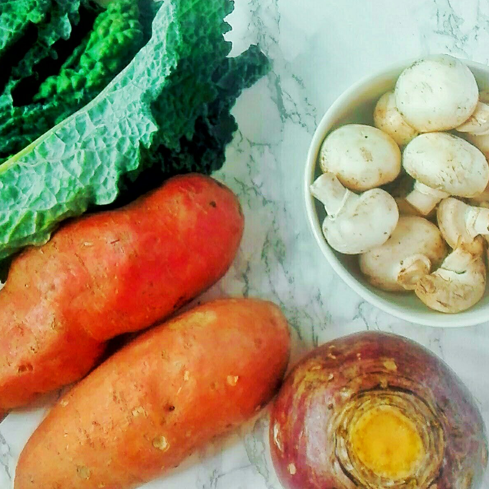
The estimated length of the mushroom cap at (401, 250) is 42 mm.
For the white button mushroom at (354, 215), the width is 35 mm.
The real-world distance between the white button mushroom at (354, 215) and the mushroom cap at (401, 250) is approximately 34 mm.
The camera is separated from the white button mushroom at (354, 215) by 480 mm.
